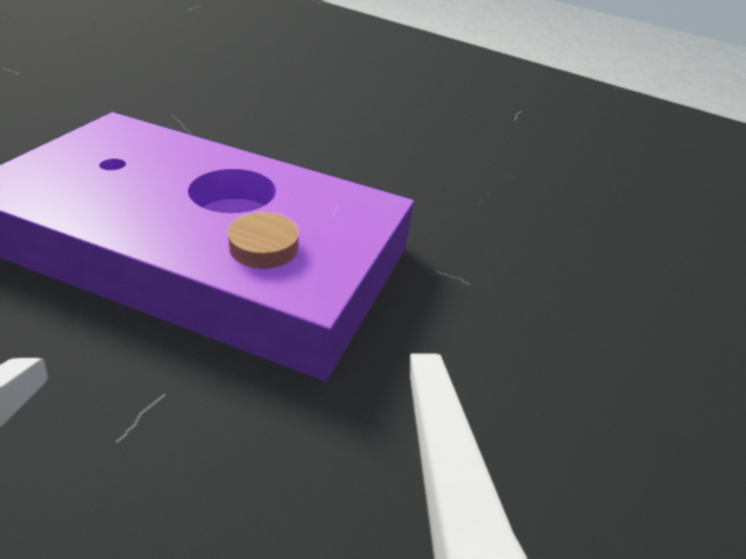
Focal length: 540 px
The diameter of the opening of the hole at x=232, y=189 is 4.4cm.
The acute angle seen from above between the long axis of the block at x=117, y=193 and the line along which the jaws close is 22°.
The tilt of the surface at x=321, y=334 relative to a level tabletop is 90°.
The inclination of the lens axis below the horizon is 40°.
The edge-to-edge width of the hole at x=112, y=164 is 1.3cm.
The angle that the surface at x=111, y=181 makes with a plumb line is 90°.
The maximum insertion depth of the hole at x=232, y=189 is 1.9cm.
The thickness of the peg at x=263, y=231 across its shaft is 3.1cm.
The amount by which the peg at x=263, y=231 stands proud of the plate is 0.9cm.
